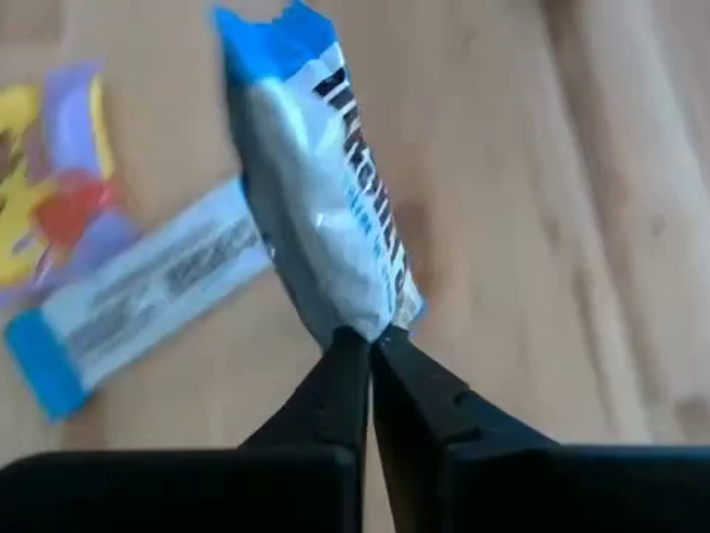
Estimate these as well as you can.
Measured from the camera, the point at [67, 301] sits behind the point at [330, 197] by 5.0 cm.
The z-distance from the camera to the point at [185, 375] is 14.3 cm.
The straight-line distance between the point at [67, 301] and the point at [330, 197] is 9.8 cm.
